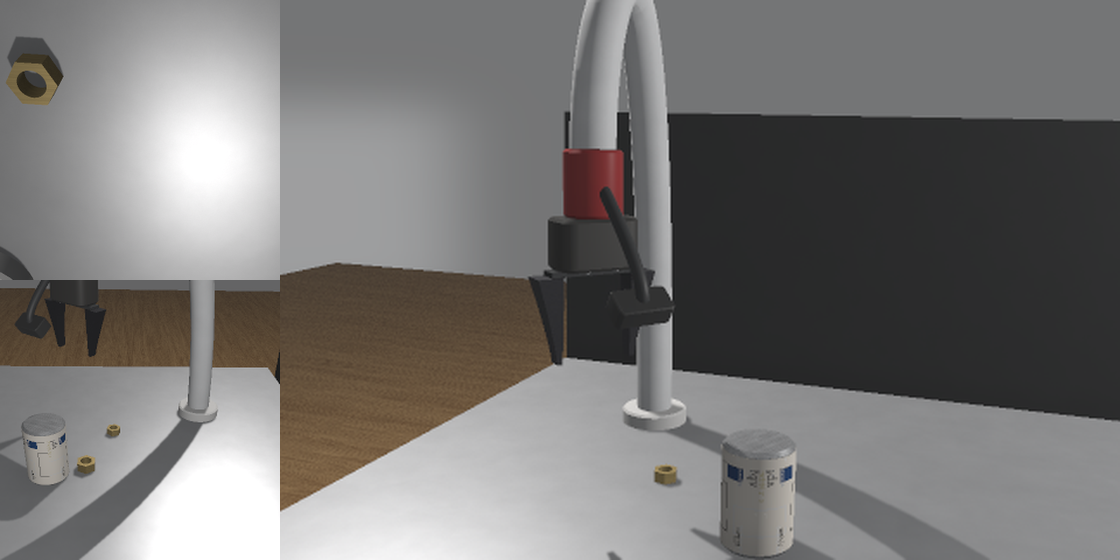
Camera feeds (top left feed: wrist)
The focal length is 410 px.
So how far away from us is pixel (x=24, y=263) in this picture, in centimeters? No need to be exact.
35 centimeters

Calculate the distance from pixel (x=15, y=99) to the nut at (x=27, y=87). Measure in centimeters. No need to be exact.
2 centimeters

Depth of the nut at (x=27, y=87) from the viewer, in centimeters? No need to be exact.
26 centimeters

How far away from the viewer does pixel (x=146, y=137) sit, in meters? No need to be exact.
0.27 meters

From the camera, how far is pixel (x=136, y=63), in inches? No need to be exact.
10 inches

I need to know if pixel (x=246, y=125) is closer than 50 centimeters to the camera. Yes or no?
yes

